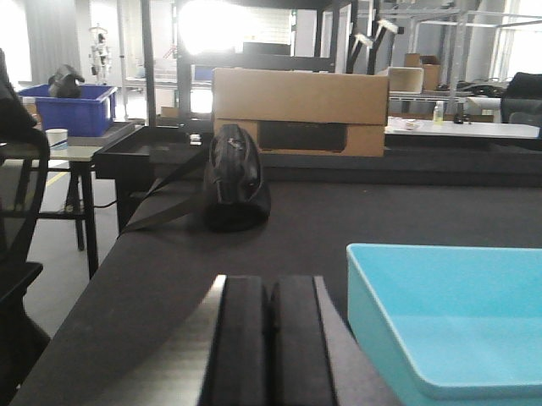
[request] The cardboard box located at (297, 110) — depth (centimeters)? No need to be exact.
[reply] Measured from the camera, the cardboard box located at (297, 110) is 106 cm away.
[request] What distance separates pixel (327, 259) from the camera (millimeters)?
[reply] The z-distance from the camera to pixel (327, 259) is 675 mm.
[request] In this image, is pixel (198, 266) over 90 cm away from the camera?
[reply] No
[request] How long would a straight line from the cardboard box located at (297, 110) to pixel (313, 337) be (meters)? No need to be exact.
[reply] distance from the cardboard box located at (297, 110) to pixel (313, 337) is roughly 1.00 m
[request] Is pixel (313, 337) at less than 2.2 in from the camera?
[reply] No
